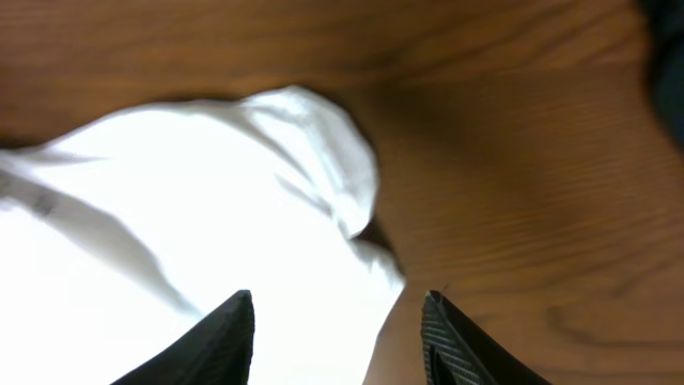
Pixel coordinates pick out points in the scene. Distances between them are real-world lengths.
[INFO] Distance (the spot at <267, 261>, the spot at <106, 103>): 167 millimetres
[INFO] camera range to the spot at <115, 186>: 254 millimetres
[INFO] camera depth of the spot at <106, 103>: 254 millimetres
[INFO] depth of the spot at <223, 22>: 256 millimetres
